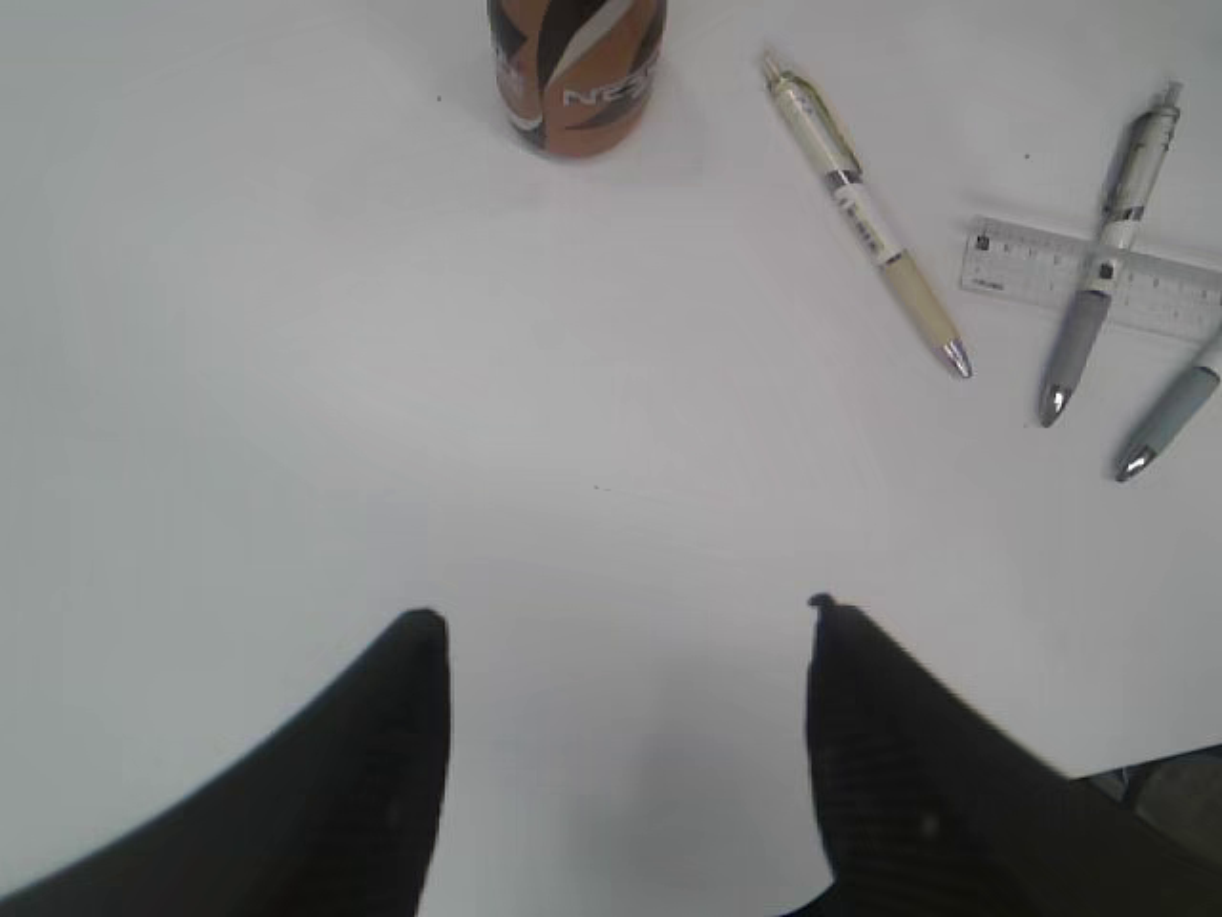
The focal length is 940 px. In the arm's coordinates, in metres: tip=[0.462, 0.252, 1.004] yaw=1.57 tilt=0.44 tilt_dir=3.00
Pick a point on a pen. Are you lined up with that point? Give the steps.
Pen: at (816, 128)
Where the gripper would land: (581, 555)
Error right in the picture ≈ 0.089 m
Error up in the picture ≈ 0.165 m
Picture right, in the arm's axes = (cos(yaw), sin(yaw)) = (cos(1.57), sin(1.57)) = (0.001, 1.000)
Picture up, in the arm's axes = (-sin(yaw), cos(yaw)) = (-1.000, 0.001)
Move = error right · picture right + error up · picture up = 0.089 · (0.001, 1.000) + 0.165 · (-1.000, 0.001) = (-0.165, 0.089) m
Goal = tip + move = (0.462, 0.252) + (-0.165, 0.089) = (0.297, 0.341) m
Length of the move = √((-0.165)² + 0.089²) = 0.187 m
Lined up (within 0.02 m)? 0.187 ≥ 0.02, so no
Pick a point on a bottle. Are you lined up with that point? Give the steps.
Bottle: at (575, 58)
Where the gripper would land: (581, 555)
Error right in the picture ≈ -0.006 m
Error up in the picture ≈ 0.154 m
Picture right, in the arm's axes = (cos(yaw), sin(yaw)) = (cos(1.57), sin(1.57)) = (0.001, 1.000)
Picture up, in the arm's axes = (-sin(yaw), cos(yaw)) = (-1.000, 0.001)
Move = error right · picture right + error up · picture up = -0.006 · (0.001, 1.000) + 0.154 · (-1.000, 0.001) = (-0.154, -0.006) m
Goal = tip + move = (0.462, 0.252) + (-0.154, -0.006) = (0.308, 0.246) m
Length of the move = √((-0.154)² + (-0.006)²) = 0.154 m
Lined up (within 0.02 m)? 0.154 ≥ 0.02, so no
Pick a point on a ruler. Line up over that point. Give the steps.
Ruler: at (1012, 262)
Where the gripper would land: (581, 555)
Error right in the picture ≈ 0.168 m
Error up in the picture ≈ 0.115 m
Picture right, in the arm's axes = (cos(yaw), sin(yaw)) = (cos(1.57), sin(1.57)) = (0.001, 1.000)
Picture up, in the arm's axes = (-sin(yaw), cos(yaw)) = (-1.000, 0.001)
Move = error right · picture right + error up · picture up = 0.168 · (0.001, 1.000) + 0.115 · (-1.000, 0.001) = (-0.115, 0.168) m
Goal = tip + move = (0.462, 0.252) + (-0.115, 0.168) = (0.347, 0.420) m
Length of the move = √((-0.115)² + 0.168²) = 0.204 m
Already lined up (within 0.02 m)? 0.204 ≥ 0.02, so no
